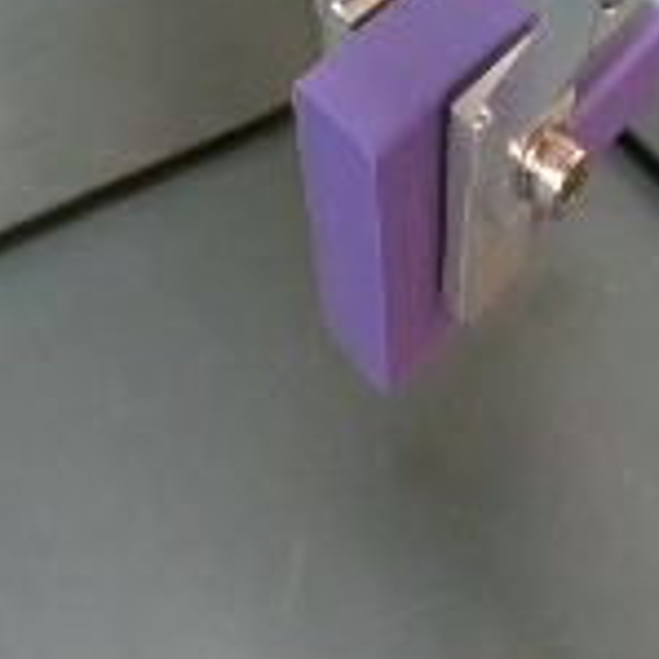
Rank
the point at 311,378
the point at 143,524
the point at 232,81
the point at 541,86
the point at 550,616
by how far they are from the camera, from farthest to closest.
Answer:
the point at 232,81 → the point at 311,378 → the point at 143,524 → the point at 550,616 → the point at 541,86

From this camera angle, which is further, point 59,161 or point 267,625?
point 59,161

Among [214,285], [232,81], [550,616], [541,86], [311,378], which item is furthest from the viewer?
[232,81]

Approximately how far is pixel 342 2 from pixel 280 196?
0.131 meters

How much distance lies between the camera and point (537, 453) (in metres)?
0.199

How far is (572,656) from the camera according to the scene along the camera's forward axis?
167 mm

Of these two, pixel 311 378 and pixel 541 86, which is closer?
pixel 541 86

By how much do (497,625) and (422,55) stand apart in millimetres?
111

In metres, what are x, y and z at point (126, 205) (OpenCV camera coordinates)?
(-0.074, -0.034, 0.262)

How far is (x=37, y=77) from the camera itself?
0.812 ft

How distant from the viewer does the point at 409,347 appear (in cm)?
14.0

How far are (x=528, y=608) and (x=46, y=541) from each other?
13.0 centimetres

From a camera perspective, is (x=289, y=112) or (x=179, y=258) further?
(x=289, y=112)

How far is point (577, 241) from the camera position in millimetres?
243

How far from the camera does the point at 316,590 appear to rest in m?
0.181

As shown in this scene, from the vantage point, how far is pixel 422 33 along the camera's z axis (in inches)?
4.71

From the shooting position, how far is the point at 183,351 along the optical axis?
225mm

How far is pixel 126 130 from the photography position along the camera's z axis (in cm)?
25.8

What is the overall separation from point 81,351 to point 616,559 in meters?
0.168

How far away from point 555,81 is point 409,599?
11.3 centimetres

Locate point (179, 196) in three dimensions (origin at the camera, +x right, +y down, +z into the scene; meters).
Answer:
(-0.055, -0.037, 0.263)

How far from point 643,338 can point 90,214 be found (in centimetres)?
19.7

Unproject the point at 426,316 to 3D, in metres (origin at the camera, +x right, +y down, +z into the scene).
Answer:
(0.020, -0.002, 0.139)
